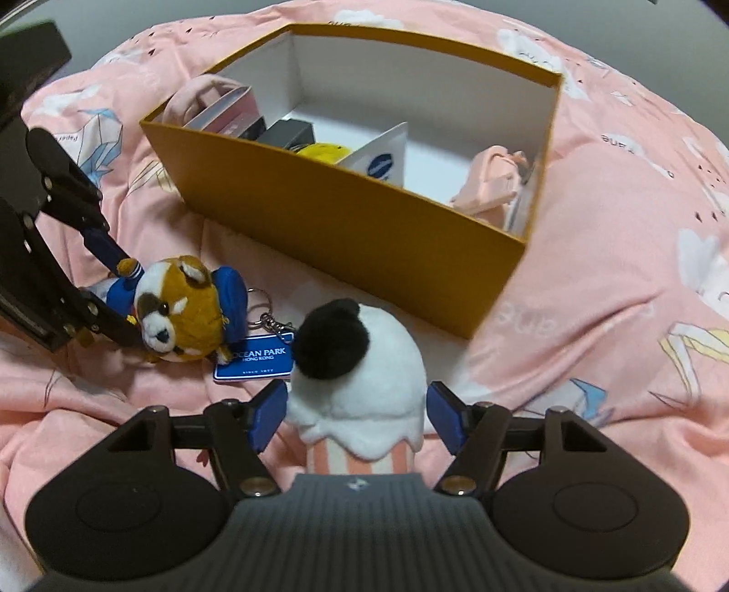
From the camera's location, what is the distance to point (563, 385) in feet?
0.58

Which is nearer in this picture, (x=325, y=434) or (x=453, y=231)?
(x=325, y=434)

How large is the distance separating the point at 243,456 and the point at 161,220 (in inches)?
11.47

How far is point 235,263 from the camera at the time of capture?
10.60 inches

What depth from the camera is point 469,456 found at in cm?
6.7

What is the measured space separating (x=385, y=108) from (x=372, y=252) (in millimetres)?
240

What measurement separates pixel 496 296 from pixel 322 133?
0.907 feet

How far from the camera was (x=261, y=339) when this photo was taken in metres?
0.23

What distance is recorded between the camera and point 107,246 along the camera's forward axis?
18.3 centimetres

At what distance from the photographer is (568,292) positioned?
0.21 m

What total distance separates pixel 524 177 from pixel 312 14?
585 mm

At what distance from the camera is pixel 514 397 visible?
0.20m

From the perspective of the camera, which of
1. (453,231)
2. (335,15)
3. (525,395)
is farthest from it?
(335,15)

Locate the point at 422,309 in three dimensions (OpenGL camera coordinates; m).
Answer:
(0.043, -0.002, -0.230)

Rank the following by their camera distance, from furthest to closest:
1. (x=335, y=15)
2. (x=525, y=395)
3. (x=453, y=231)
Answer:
(x=335, y=15)
(x=525, y=395)
(x=453, y=231)

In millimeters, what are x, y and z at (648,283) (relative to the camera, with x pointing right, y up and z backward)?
(217, 18, -188)

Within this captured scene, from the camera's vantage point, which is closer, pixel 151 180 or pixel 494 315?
pixel 494 315

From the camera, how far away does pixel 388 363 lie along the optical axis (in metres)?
0.13

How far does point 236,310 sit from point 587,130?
1.889 ft

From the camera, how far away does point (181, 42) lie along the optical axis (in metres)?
0.42

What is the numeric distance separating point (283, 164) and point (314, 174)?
2.1cm

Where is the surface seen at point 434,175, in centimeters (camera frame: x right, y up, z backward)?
(7.1, 12.2, -29.7)

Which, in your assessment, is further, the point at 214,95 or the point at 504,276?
the point at 214,95
